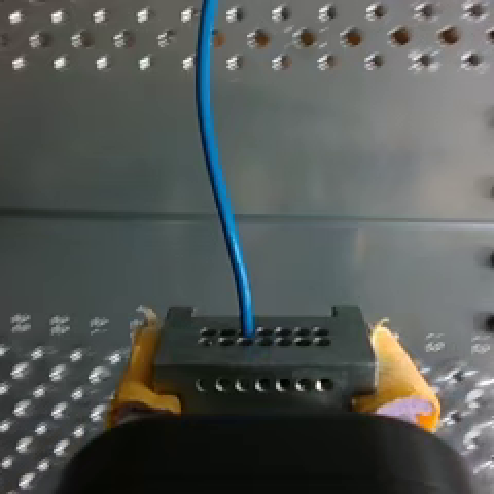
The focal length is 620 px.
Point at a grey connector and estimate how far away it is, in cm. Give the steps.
Position in the image: (264, 348)
Endpoints: (155, 360), (373, 358)
Span in pixels = √((373 − 155)² + (360 − 358)²) = 218 px
Actual span ≈ 4.1 cm
Distance = focal length × actual span ÷ span in pixels = 620 × 4.1 ÷ 218 = 11.7 cm
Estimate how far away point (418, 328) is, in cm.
28.3
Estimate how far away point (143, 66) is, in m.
0.28
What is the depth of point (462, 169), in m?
0.27
